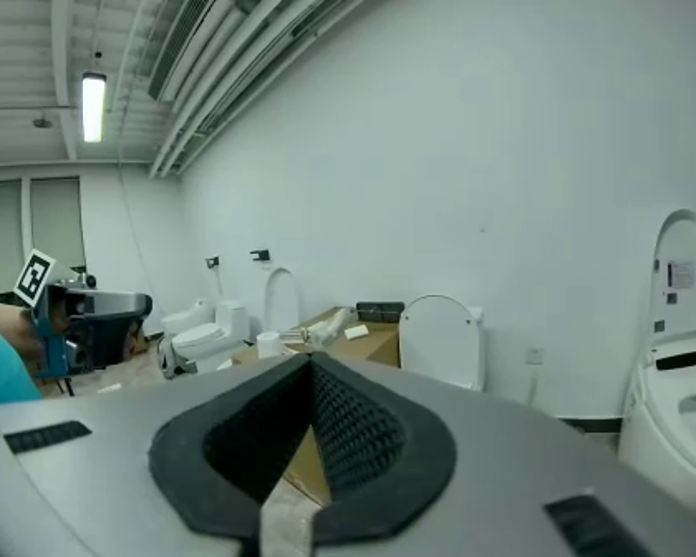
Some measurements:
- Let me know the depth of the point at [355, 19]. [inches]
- 43.0 inches.
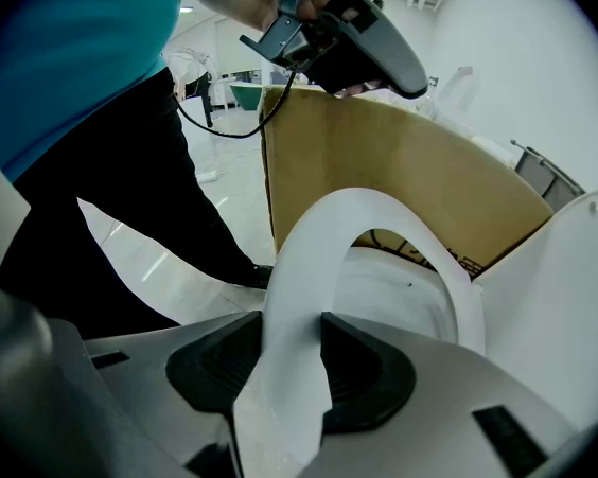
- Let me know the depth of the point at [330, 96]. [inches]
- 7.3 inches.
